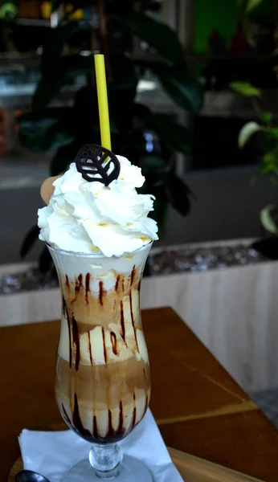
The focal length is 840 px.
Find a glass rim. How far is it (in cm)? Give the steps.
Position in the image: (96, 253)
Edges: (50, 250), (152, 243)
Size in the image = √((152 - 50)² + (250 - 243)²) = 102 px
Actual size ≈ 7.7 cm
Distance from the camera = focal length · actual size / size in the image = 840 · 7.7 / 102 = 63.4 cm
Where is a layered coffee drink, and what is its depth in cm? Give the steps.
Position in the image: (101, 306)
Edges: (96, 147), (106, 477)
Size in the image = √((106 - 96)² + (477 - 147)²) = 330 px
Actual size ≈ 25.9 cm
Distance from the camera = focal length · actual size / size in the image = 840 · 25.9 / 330 = 65.9 cm
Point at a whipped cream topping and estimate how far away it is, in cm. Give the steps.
Position in the image: (99, 214)
Edges: (39, 218), (152, 209)
Size in the image = √((152 - 39)² + (218 - 209)²) = 113 px
Actual size ≈ 8.6 cm
Distance from the camera = focal length · actual size / size in the image = 840 · 8.6 / 113 = 63.9 cm
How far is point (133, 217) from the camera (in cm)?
64.7
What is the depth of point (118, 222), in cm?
63.7
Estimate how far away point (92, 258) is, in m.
0.637
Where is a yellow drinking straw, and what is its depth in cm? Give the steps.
Position in the image: (103, 100)
Edges: (99, 54), (107, 148)
Size in the image = √((107 - 99)² + (148 - 54)²) = 94 px
Actual size ≈ 7.3 cm
Distance from the camera = focal length · actual size / size in the image = 840 · 7.3 / 94 = 65.2 cm
